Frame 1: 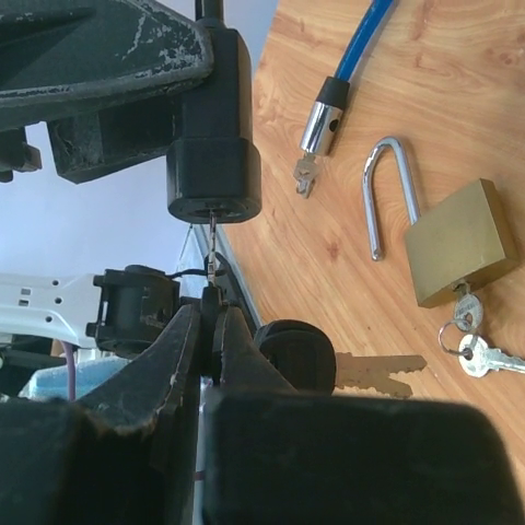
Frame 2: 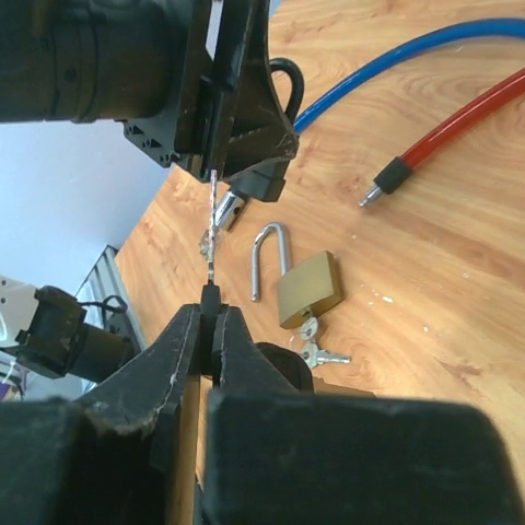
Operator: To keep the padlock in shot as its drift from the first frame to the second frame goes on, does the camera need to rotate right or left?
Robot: left
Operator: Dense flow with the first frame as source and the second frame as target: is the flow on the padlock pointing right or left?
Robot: left
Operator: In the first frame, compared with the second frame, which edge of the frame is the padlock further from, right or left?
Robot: left
